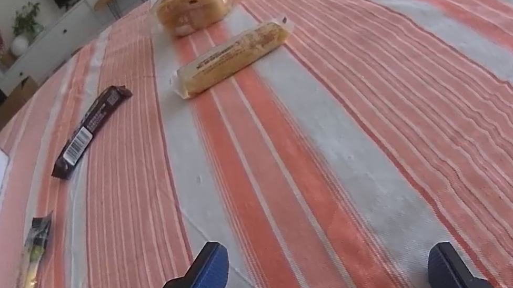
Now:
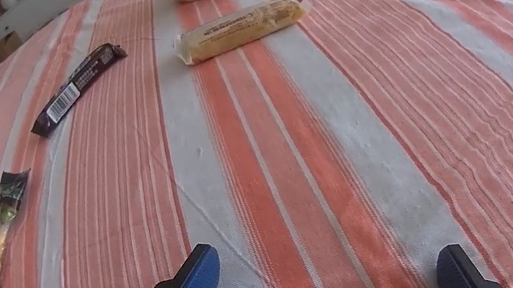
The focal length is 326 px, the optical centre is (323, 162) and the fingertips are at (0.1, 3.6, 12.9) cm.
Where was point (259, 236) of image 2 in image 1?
[255, 253]
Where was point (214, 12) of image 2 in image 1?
[208, 43]
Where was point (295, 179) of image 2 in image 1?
[285, 197]
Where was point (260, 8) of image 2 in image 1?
[246, 35]
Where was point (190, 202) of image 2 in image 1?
[194, 227]
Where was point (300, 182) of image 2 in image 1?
[290, 199]
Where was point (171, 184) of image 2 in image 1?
[177, 212]
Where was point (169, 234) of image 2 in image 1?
[177, 258]
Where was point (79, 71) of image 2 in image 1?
[89, 114]
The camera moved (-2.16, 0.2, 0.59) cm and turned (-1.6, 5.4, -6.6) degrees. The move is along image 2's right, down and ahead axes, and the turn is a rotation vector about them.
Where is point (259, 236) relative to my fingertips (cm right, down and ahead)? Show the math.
Match in image 1: (255, 253)
Lens distortion: small
With the camera's turn undone = (255, 253) rotated by (1.6, -5.4, 6.6) degrees = (213, 235)
Shift in x = 213 − 259 = -46 px
Pixels from centre = 213 − 323 = -110 px
Depth = (focal length × move right − pixels from centre × move ahead) / shift = (326 × (-2.16) − (-110) × 0.59) / (-46) = (-704.16 − (-64.9)) / (-46) = -639.26 / (-46) = 13.9 cm
Right of the camera = (x − centre x) × depth / focal length = (259 − 323) × 13.9 / 326 = -2.7 cm
Down from the camera = (y − centre y) × depth / focal length = (236 − 162) × 13.9 / 326 = 3.2 cm
From the fingertips = (right, down, depth) − fingertips = (-2.7, 3.2, 13.9) − (0.1, 3.6, 12.9) = (-2.8, -0.4, 1.0) cm
If I closed now, would that point be between the fingertips? maybe
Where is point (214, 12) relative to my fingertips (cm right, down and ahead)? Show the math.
Match in image 1: (208, 43)
Lens distortion: too large to triangulate
Estimated depth ≈ 25.4 cm
Right of the camera ≈ -9.6 cm
Down from the camera ≈ -13.2 cm
From the fingertips = (right, down, depth) − fingertips = (-9.6, -13.2, 25.4) − (0.1, 3.6, 12.9) = (-9.7, -16.8, 12.5) cm
If I closed now, would that point be between the fingertips? no
